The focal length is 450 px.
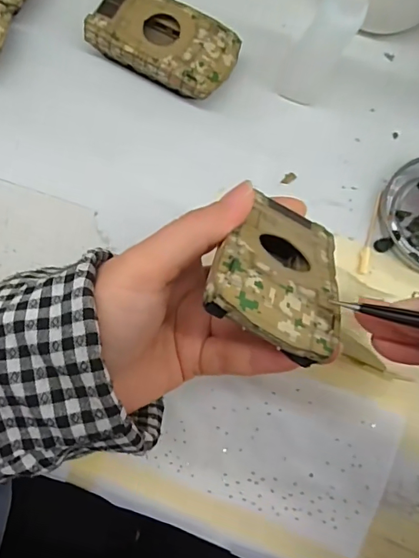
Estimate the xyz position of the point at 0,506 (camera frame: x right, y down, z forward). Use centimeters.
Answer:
(-18.3, 20.0, 36.1)

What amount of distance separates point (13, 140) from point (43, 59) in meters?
0.061

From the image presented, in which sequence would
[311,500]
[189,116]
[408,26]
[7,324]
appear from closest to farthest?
1. [7,324]
2. [311,500]
3. [189,116]
4. [408,26]

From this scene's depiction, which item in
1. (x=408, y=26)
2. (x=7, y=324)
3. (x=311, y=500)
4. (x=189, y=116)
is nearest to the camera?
(x=7, y=324)

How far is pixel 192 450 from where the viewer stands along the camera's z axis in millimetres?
264

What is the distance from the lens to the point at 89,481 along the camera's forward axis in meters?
0.251

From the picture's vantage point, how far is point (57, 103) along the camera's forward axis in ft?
0.982

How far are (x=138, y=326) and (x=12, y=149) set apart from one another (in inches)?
7.13

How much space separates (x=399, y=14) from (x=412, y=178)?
111mm

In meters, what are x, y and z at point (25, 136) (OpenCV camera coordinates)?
(-0.126, -0.097, 0.289)

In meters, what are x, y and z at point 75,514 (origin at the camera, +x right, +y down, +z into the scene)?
(-0.122, 0.213, 0.385)

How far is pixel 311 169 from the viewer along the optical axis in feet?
1.059

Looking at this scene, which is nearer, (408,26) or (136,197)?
(136,197)

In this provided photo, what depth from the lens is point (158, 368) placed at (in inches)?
8.40

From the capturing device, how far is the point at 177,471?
0.260 metres

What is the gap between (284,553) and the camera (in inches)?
10.44

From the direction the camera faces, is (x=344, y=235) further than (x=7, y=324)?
Yes

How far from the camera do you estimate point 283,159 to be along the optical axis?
321 mm

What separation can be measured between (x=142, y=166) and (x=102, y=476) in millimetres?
198

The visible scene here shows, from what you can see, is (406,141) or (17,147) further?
(406,141)

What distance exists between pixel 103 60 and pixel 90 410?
24.9 centimetres

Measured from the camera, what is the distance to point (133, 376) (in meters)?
0.198

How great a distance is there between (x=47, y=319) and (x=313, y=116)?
0.806 ft
